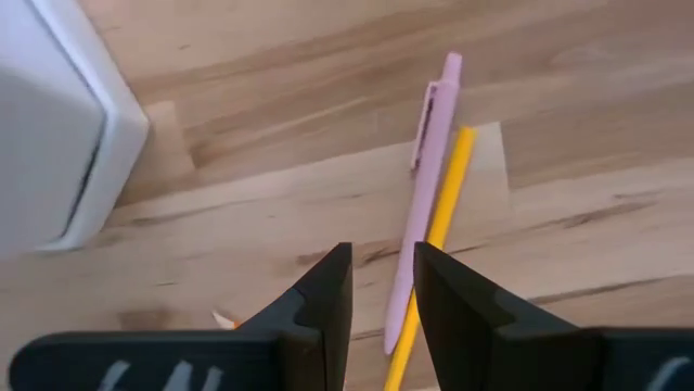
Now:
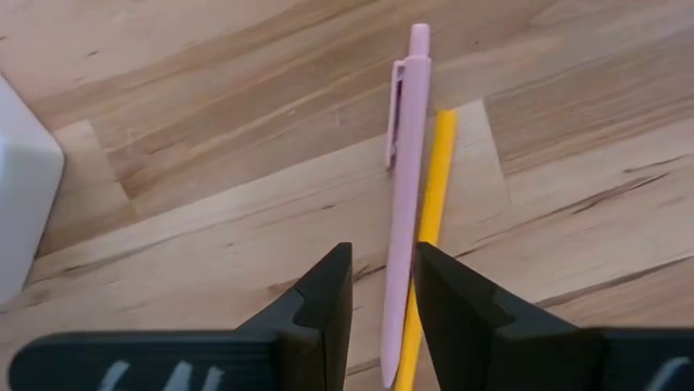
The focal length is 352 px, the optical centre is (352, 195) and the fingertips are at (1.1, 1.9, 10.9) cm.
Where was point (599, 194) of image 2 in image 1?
[590, 213]
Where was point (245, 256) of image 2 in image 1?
[283, 228]
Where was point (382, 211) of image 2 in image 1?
[402, 205]
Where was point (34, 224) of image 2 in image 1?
[117, 180]
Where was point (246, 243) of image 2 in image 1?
[285, 217]
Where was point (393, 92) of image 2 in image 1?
[424, 108]
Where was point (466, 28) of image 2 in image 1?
[494, 62]
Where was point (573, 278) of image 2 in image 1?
[562, 282]
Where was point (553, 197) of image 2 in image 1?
[551, 210]
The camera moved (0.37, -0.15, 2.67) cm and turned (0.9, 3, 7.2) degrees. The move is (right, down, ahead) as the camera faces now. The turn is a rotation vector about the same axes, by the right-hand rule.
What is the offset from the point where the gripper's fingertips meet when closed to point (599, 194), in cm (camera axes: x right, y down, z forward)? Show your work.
Match in image 1: (590, 213)
Lens distortion: small
Corrected for the turn = (590, 213) rotated by (-0.9, -3, -7.2) degrees = (565, 190)
Parallax in x = 565 − 599 = -34 px
Pixels from centre = 565 − 352 = 213 px
Depth = (focal length × move right − pixels from centre × move ahead) / parallax = (352 × 0.37 − 213 × 2.67) / (-34) = (130.24 − 568.71) / (-34) = -438.47 / (-34) = 12.9 cm
Right of the camera = (x − centre x) × depth / focal length = (599 − 352) × 12.9 / 352 = 9.1 cm
Down from the camera = (y − centre y) × depth / focal length = (194 − 195) × 12.9 / 352 = 0.0 cm
Offset = (right, down, depth) − fingertips = (9.1, 0.0, 12.9) − (1.1, 1.9, 10.9) = (8.0, -1.9, 2.0) cm
Would the fingertips close on that exact spot? no
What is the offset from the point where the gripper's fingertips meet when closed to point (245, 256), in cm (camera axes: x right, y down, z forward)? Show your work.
Match in image 1: (283, 228)
Lens distortion: small
Corrected for the turn = (283, 228) rotated by (-0.9, -3, -7.2) degrees = (269, 244)
Parallax in x = 269 − 245 = 24 px
Pixels from centre = 269 − 352 = -83 px
Depth = (focal length × move right − pixels from centre × move ahead) / parallax = (352 × 0.37 − (-83) × 2.67) / 24 = (130.24 − (-221.61)) / 24 = 351.85 / 24 = 14.7 cm
Right of the camera = (x − centre x) × depth / focal length = (245 − 352) × 14.7 / 352 = -4.5 cm
Down from the camera = (y − centre y) × depth / focal length = (256 − 195) × 14.7 / 352 = 2.5 cm
Offset = (right, down, depth) − fingertips = (-4.5, 2.5, 14.7) − (1.1, 1.9, 10.9) = (-5.6, 0.6, 3.8) cm
Would the fingertips close on that exact spot? no
